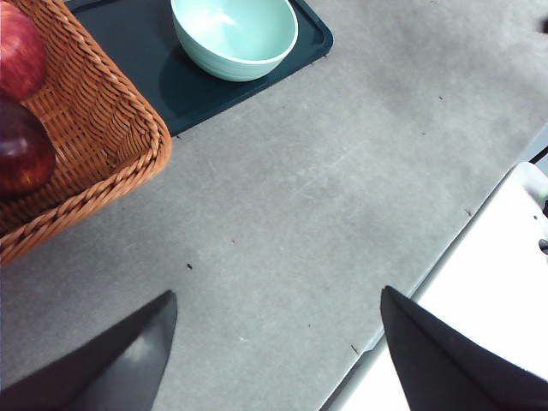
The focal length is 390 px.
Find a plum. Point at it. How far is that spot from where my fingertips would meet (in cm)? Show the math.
Where the fingertips would meet: at (283, 299), depth ≈ 12.3 cm
Plum: at (21, 150), depth ≈ 24.8 cm
Ahead = object depth - fingertip depth = 24.8 - 12.3 = 12.5 cm
Right of the fingertips ≈ -16.5 cm
Down from the fingertips ≈ -6.5 cm
Straight-line distance = √(ahead² + right² + down²) = √(12.5² + (-16.5)² + (-6.5)²) = 21.7 cm
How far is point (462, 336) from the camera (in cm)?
9.0
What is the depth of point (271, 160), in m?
0.384
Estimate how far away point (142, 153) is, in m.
0.282
